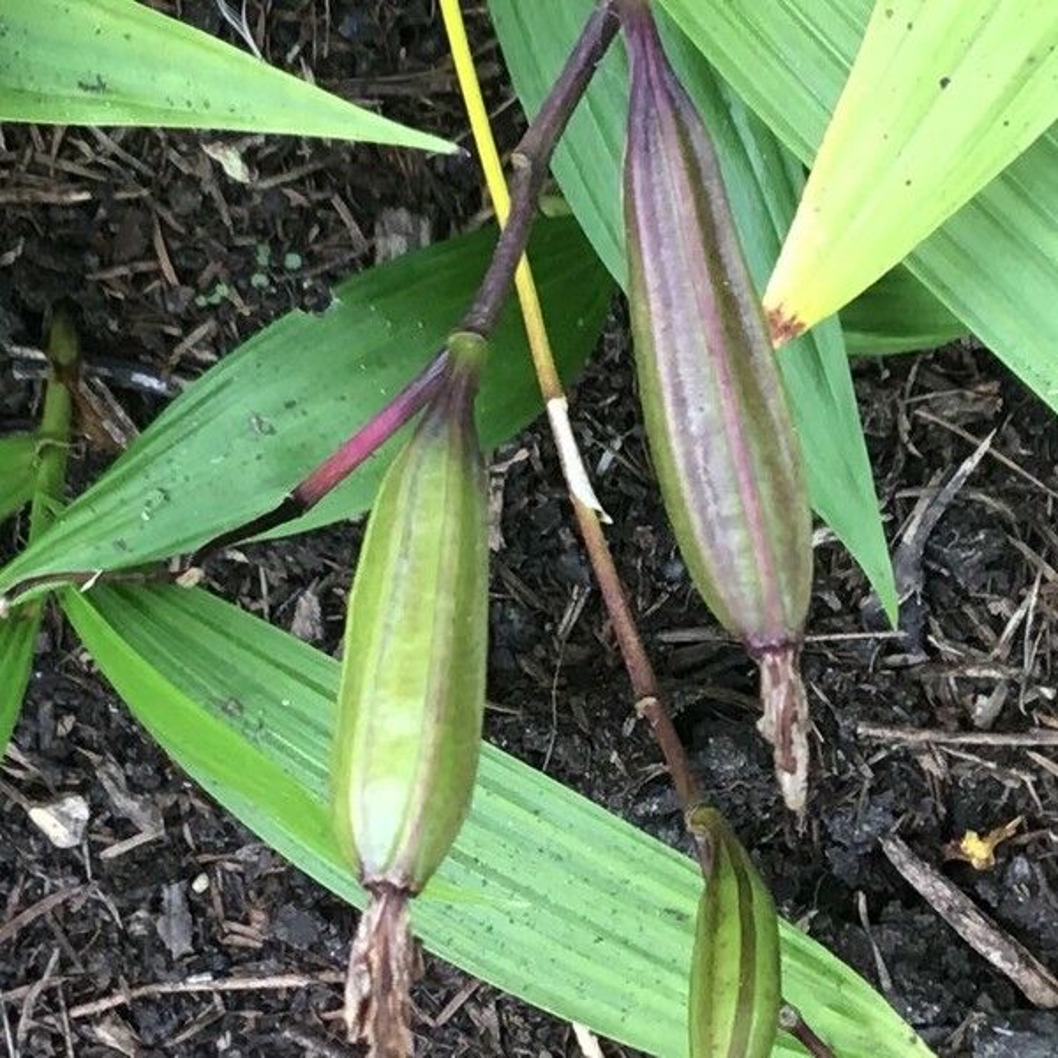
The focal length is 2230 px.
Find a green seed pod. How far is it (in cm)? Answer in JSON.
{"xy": [732, 951], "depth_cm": 18.0}
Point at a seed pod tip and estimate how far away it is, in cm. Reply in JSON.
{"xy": [785, 722], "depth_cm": 16.0}
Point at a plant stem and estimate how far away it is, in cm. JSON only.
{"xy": [55, 424], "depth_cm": 23.5}
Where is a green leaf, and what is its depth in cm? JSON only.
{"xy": [898, 318], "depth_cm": 22.1}
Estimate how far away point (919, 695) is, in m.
0.247
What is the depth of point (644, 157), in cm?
16.8
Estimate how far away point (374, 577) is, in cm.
16.6
